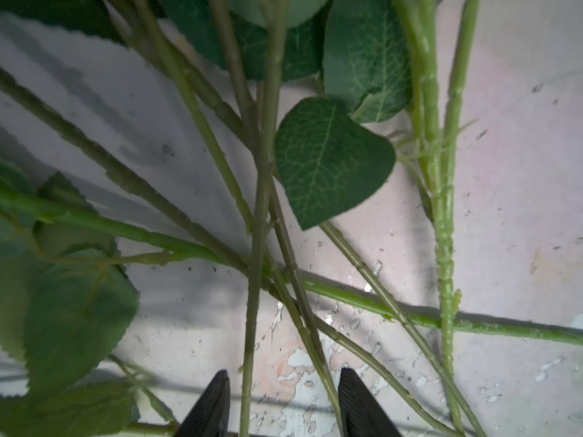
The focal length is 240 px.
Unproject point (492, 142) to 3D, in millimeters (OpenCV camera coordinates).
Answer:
(76, -26, 96)

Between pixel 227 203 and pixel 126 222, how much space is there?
1.46 inches

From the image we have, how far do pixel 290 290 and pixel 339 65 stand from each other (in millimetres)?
77

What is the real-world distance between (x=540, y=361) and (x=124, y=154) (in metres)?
0.235

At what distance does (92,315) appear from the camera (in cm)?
8.9

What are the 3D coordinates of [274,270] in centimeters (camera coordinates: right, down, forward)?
(-0.7, 1.9, 9.5)

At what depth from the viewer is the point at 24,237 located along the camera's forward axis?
0.255 feet

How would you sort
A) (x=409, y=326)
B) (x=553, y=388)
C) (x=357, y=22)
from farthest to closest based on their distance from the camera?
(x=553, y=388) > (x=409, y=326) > (x=357, y=22)

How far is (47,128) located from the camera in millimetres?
75

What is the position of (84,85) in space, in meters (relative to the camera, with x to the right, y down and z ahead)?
(-0.061, -0.037, 0.073)

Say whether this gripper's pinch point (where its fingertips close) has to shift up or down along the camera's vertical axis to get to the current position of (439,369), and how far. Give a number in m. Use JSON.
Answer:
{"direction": "down", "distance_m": 0.021}

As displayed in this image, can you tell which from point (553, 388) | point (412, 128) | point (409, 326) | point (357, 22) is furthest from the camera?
point (553, 388)

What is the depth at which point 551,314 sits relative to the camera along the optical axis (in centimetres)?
13.2

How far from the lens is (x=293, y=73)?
0.069 meters

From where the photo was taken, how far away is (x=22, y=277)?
8.1 centimetres

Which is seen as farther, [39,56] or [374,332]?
[374,332]

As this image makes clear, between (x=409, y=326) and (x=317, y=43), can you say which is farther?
(x=409, y=326)

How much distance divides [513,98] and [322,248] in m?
0.085

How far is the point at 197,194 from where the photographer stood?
0.087 meters

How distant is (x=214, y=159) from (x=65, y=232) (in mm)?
57

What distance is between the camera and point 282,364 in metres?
0.119

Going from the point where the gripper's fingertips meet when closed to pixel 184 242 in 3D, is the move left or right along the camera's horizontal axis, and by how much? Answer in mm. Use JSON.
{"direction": "left", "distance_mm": 38}

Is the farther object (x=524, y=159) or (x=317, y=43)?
(x=524, y=159)

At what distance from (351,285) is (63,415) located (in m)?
0.115

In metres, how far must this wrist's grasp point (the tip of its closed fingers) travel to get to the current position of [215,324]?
0.037

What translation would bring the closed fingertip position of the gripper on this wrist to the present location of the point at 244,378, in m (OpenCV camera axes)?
(-0.020, 0.016, 0.020)

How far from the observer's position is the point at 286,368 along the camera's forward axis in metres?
0.120
